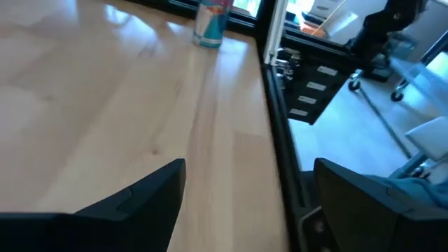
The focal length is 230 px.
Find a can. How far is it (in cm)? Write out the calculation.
Pixel: (208, 10)
Edge pixels: (196, 17), (225, 25)
Span in the image = sqrt((225 - 196)^2 + (25 - 17)^2) = 30 px
True span ≈ 4.8 cm
Depth = focal length * true span / span in the image = 230 * 4.8 / 30 = 36.8 cm
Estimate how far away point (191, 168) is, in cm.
21.1
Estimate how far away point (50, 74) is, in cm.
24.4
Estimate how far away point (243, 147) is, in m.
0.248
